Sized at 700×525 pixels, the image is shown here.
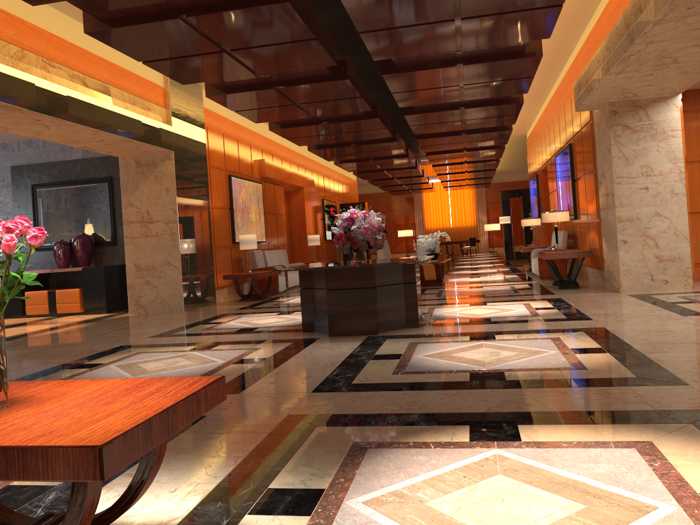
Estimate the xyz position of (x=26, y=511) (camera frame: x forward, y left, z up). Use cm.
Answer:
(237, 127, -107)

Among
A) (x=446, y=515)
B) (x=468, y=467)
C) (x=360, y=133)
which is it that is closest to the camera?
(x=446, y=515)

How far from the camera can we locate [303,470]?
2.61m

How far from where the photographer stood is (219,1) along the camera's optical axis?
582 cm

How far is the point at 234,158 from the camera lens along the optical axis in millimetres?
13136

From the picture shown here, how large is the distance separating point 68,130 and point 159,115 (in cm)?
213

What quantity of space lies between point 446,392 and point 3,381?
2.59 m

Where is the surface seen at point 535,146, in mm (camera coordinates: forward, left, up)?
(17359, -5319, 2626)

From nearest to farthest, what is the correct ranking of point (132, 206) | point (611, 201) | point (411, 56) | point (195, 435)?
point (195, 435), point (411, 56), point (611, 201), point (132, 206)

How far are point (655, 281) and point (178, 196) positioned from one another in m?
7.59

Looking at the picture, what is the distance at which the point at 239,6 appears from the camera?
5.82 metres

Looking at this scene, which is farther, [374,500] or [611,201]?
[611,201]

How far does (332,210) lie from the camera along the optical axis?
2209cm

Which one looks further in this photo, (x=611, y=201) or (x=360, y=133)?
(x=360, y=133)

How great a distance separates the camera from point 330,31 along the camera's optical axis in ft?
29.8

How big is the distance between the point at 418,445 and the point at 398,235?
30.4m

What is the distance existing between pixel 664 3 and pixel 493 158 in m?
13.6

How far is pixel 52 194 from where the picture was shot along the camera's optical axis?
1194cm

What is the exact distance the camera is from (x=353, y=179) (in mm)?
27246

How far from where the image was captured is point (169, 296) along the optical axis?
1034 centimetres

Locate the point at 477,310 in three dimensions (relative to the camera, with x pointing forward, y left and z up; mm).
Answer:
(7807, -1643, -925)

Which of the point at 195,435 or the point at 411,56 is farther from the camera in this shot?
the point at 411,56

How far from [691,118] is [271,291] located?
8.20m
